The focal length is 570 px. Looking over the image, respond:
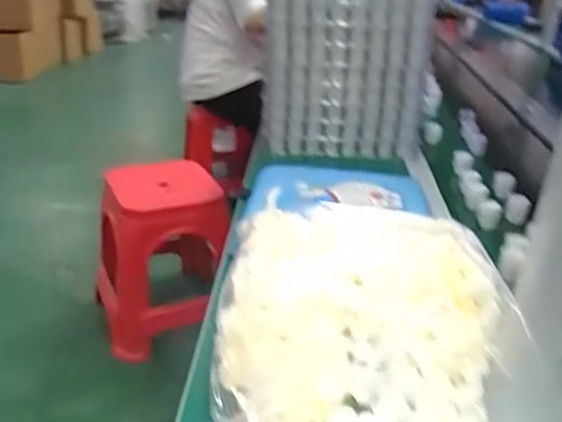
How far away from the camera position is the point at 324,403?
0.516 meters

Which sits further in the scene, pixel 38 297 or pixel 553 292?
pixel 38 297

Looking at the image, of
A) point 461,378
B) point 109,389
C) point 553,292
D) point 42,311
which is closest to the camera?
point 553,292

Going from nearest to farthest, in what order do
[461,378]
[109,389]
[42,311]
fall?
[461,378] → [109,389] → [42,311]

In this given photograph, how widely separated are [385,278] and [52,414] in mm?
1168

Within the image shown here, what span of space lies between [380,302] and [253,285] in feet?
0.444

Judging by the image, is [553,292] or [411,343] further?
[411,343]

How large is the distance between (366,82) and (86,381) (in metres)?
1.072

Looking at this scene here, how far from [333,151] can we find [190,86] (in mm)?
1255

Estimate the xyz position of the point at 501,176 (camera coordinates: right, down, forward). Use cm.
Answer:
(39.3, -6.2, 102.1)

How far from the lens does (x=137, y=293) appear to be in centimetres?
158.8

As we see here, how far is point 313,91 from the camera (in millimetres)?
1101

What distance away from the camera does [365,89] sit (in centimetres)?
110.5

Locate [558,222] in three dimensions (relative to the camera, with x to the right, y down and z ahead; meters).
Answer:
(0.228, 0.009, 0.470)

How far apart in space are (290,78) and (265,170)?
0.704ft

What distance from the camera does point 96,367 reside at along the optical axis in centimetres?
156.5

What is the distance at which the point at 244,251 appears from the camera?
0.651 meters

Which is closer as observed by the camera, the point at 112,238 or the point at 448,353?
the point at 448,353

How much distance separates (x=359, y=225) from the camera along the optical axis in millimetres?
667

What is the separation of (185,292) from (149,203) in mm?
443

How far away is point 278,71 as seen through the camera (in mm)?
1108

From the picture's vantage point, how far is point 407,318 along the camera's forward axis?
59.2cm

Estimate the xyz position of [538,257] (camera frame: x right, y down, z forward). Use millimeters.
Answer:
(219, 40, 488)
